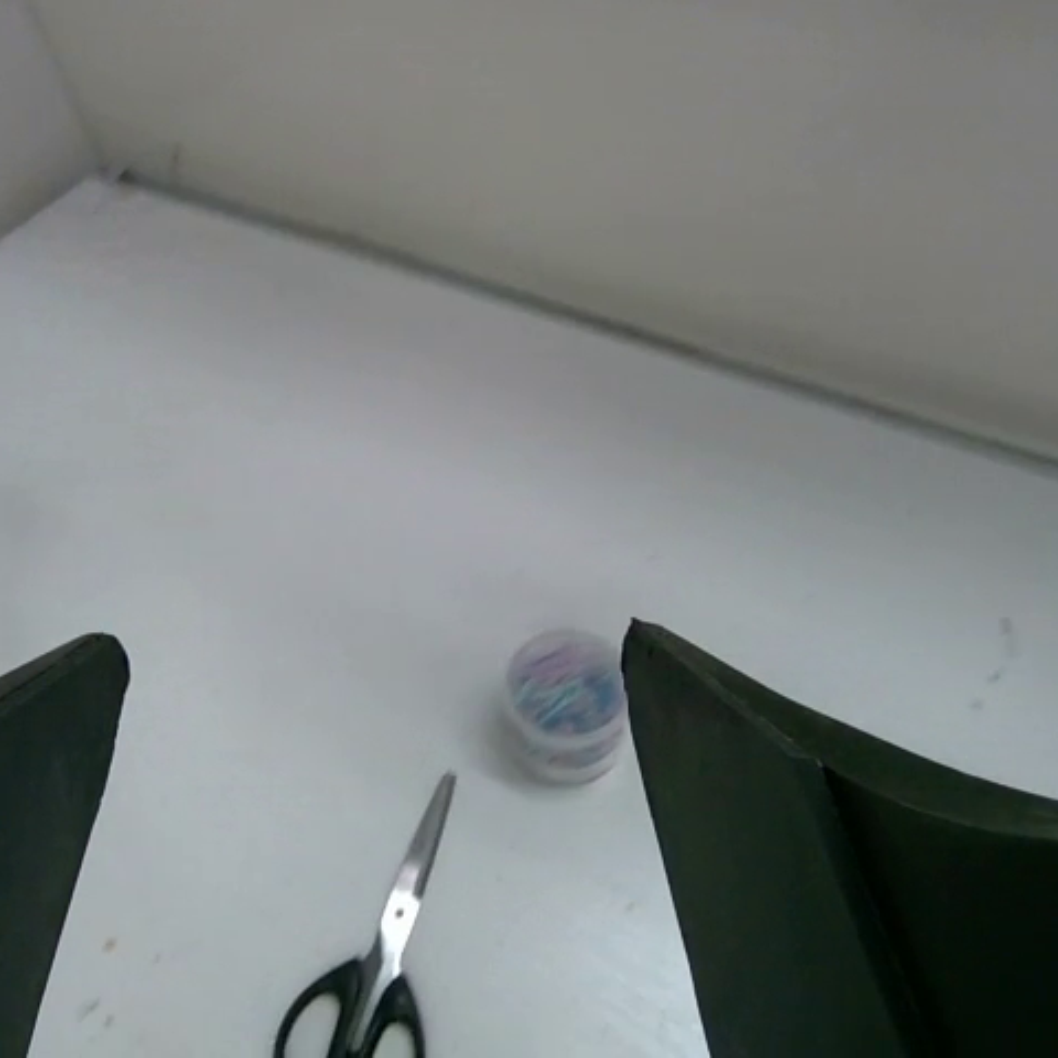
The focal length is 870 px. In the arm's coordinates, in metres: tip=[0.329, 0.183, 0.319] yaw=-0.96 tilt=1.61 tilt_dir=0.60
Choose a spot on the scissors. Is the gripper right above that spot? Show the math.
Scissors: pixel (371, 992)
Going straight down, the gripper lands at: (467, 1040)
Error right in the picture: about -0.041 m
Error up in the picture: about 0.019 m
Picture right, in the arm's axes = (cos(yaw), sin(yaw)) = (cos(-0.96), sin(-0.96)) = (0.574, -0.819)
Picture up, in the arm's axes = (-sin(yaw), cos(yaw)) = (0.819, 0.574)
Move = error right * picture right + error up * picture up = -0.041 * (0.574, -0.819) + 0.019 * (0.819, 0.574) = (-0.008, 0.044) m
Target = tip + move = (0.329, 0.183) + (-0.008, 0.044) = (0.321, 0.227) m
Distance to move = sqrt((-0.008)^2 + 0.044^2) = 0.045 m
Lined up (within 0.02 m)? 0.045 >= 0.02, so no
